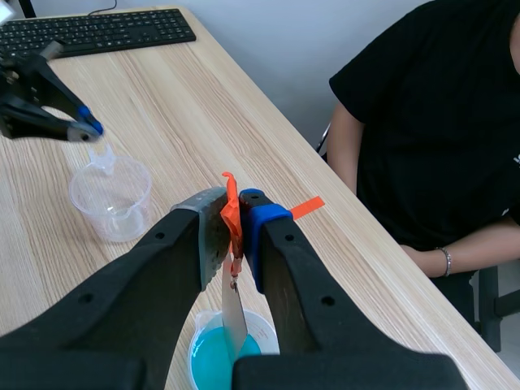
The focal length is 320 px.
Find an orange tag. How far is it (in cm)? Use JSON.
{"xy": [298, 210], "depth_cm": 52.4}
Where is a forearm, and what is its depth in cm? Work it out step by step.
Pixel: (344, 144)
Opposite edges: (328, 146), (359, 150)
Size in the image = √((359 − 328)² + (150 − 146)²) = 31 px
Real size ≈ 7.3 cm
Depth = focal length × real size / size in the image = 320 × 7.3 / 31 = 75.4 cm
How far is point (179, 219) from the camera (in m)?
0.097
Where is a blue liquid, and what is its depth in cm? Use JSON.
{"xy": [212, 366], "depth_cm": 35.0}
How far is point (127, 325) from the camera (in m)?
0.068
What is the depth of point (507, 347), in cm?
127.1
